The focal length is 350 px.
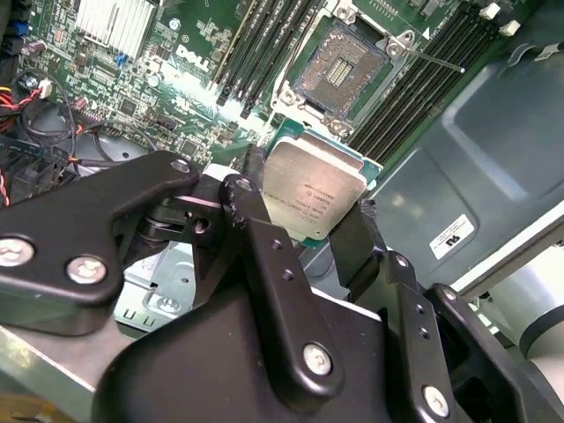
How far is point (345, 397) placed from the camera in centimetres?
6.7

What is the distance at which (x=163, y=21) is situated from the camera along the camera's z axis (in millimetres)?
249

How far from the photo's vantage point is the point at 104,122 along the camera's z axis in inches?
11.27

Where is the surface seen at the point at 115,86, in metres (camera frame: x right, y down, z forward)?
(-0.132, -0.098, 0.277)

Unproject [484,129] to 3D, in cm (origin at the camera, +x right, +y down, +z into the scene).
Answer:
(14.2, -5.6, 24.1)

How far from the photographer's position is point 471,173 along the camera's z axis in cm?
22.9

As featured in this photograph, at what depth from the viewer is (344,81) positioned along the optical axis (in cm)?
26.9

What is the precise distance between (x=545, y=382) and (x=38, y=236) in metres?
0.408

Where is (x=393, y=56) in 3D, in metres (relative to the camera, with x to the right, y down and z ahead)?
(0.083, -0.113, 0.256)

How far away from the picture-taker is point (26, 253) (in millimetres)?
58

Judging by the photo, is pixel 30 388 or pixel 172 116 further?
pixel 172 116

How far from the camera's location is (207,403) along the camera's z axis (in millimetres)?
54

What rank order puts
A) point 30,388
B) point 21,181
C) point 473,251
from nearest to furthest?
1. point 30,388
2. point 473,251
3. point 21,181

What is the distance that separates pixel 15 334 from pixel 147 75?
0.257 meters

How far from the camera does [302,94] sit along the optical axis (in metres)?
0.275

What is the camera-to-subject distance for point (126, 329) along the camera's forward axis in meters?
0.326

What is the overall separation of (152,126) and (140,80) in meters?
0.038

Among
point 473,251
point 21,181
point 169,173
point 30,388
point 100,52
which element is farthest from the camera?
point 100,52

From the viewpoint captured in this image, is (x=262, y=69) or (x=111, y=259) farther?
(x=262, y=69)

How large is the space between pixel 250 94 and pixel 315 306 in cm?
23.2

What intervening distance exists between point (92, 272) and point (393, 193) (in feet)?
0.893

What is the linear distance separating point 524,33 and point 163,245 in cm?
28.3

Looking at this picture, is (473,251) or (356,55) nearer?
(473,251)
